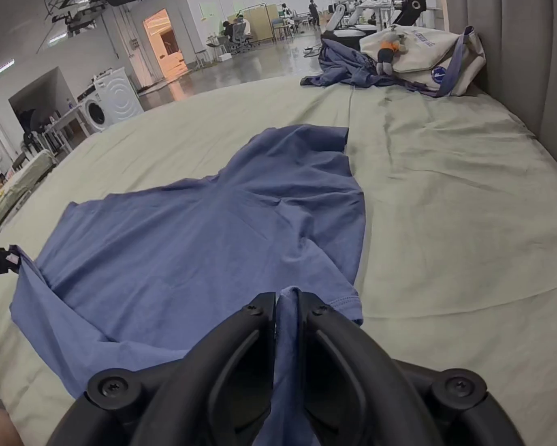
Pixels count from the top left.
**Find out if the surface at <171, 301> is farther than 12 centimetres from the camera
Return a boolean.**
true

**Looking at this photo, is the surface at <267, 322> or the surface at <321, 280> farther from where the picture was taken?**
surface at <321, 280>

**Guess how far the surface at <447, 78> is from the lens. Use cm.**
35.0

**Which has the larger distance to the camera, the surface at <261, 282> or the surface at <446, 77>?**
surface at <446, 77>

**Give me the depth of the surface at <406, 176>. Use cm.**
24.7

**Report the point-to-point distance between the surface at <321, 280> and the surface at <447, 78>. Use cm.**
52.5

